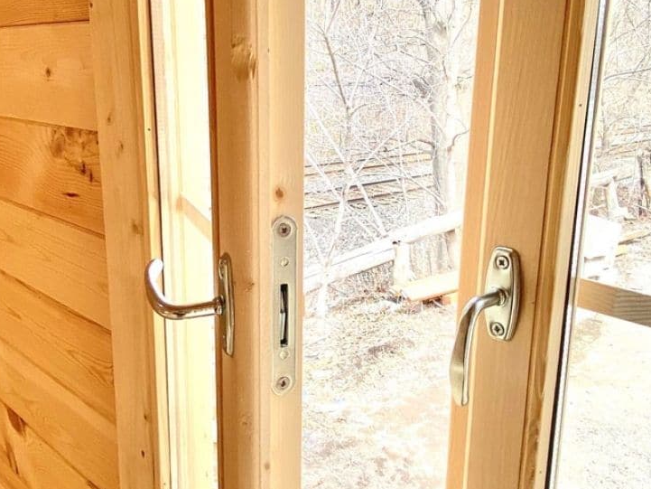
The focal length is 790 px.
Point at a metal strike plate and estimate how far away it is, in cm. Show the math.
Position in the image: (284, 305)
Edge pixels: (284, 213), (284, 392)
Span in pixels = 392 - 213 = 179 px
Actual span ≈ 15.0 cm
Distance = focal length × actual span / span in pixels = 790 × 15.0 / 179 = 66.2 cm
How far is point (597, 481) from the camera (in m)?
0.674
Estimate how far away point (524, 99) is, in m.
0.638
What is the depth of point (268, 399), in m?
0.665
